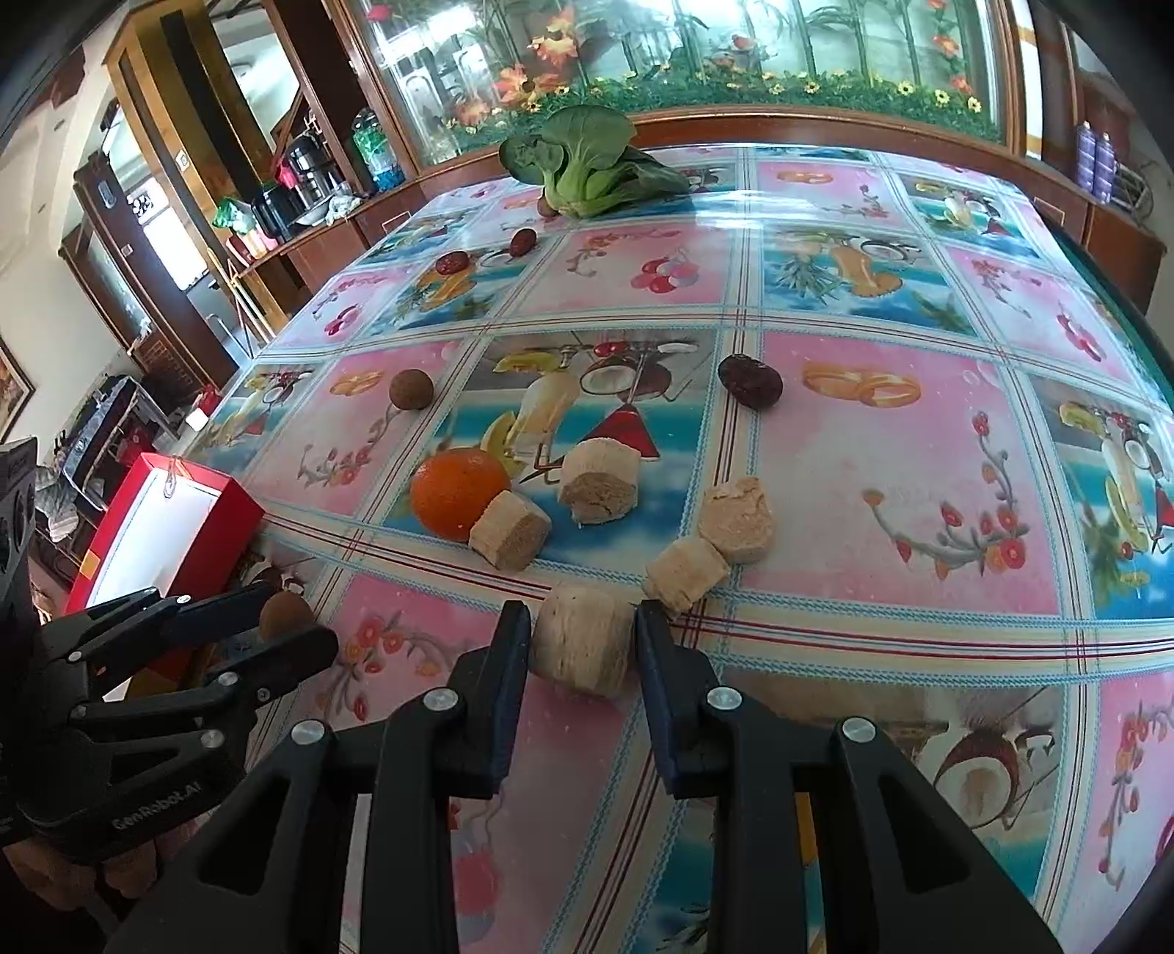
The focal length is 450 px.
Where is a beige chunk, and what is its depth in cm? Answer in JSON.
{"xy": [601, 468], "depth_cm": 13.5}
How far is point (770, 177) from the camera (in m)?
0.305
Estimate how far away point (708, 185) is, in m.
0.324
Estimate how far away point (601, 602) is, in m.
0.116
